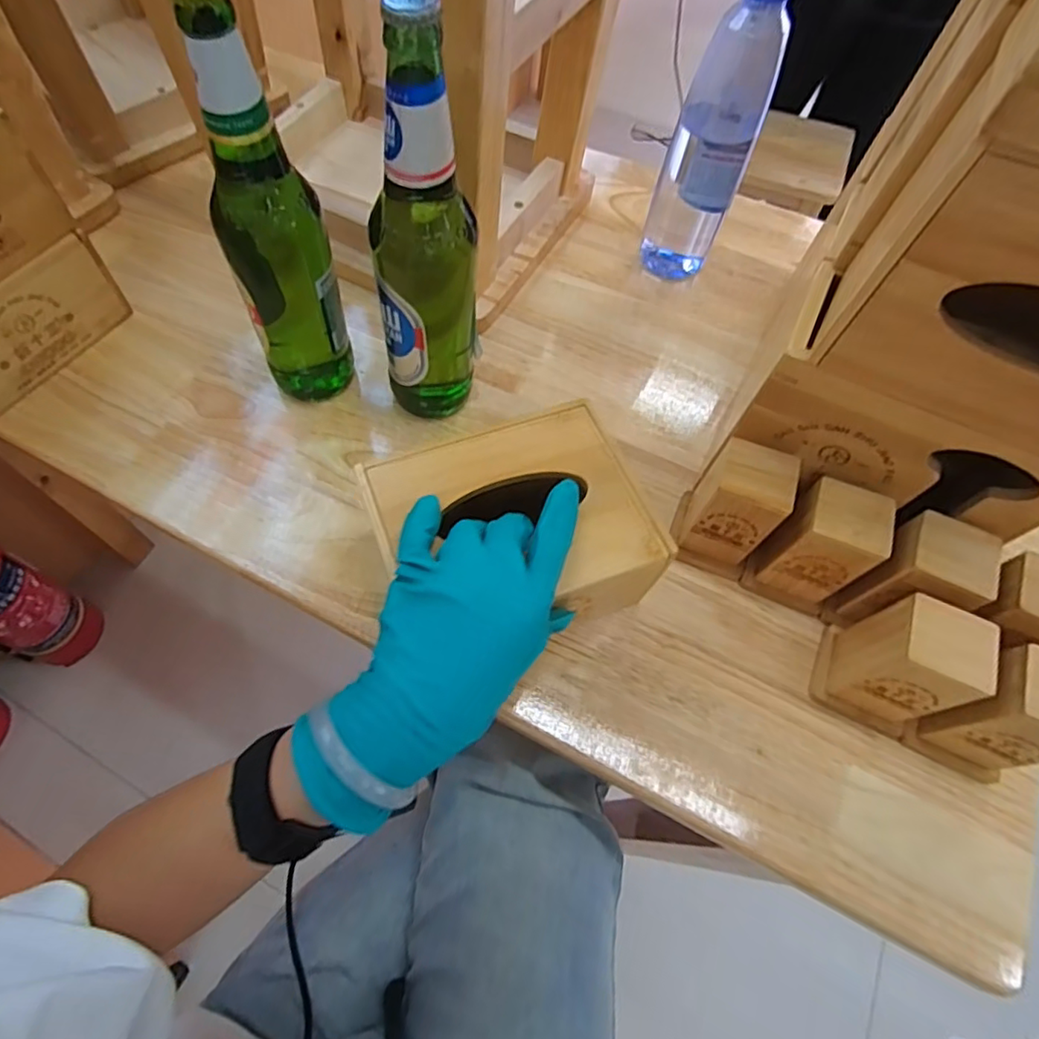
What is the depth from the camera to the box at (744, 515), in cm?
39.1
